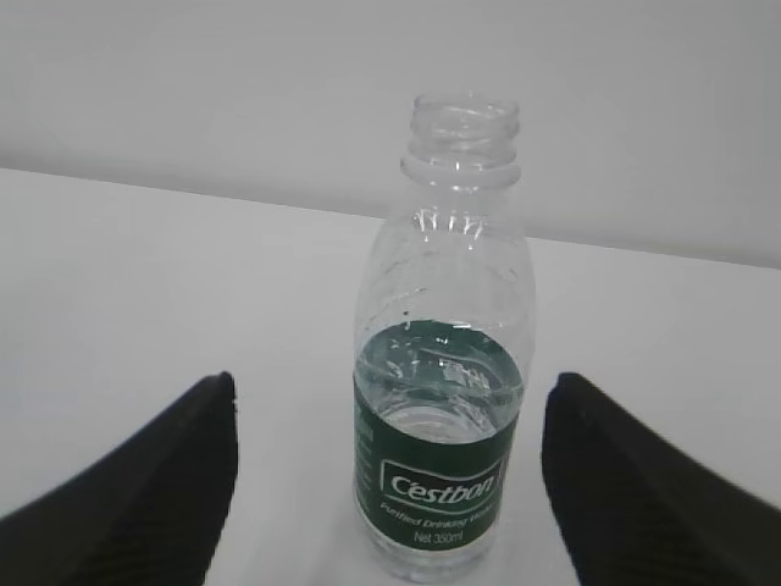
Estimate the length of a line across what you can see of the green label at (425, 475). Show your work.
Real size ≈ 5.2 cm
Endpoints: (355, 461), (501, 491)
Size in pixels = √((501 − 355)² + (491 − 461)²) = 149 px
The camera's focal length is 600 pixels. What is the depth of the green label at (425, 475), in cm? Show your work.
Distance = focal length × real size ÷ size in pixels = 600 × 5.2 ÷ 149 = 20.9 cm
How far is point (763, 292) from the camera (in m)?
0.396
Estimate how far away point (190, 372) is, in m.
0.318
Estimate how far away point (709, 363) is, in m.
0.335
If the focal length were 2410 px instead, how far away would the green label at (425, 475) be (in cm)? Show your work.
Distance = focal length × real size ÷ size in pixels = 2410 × 5.2 ÷ 149 = 84.1 cm
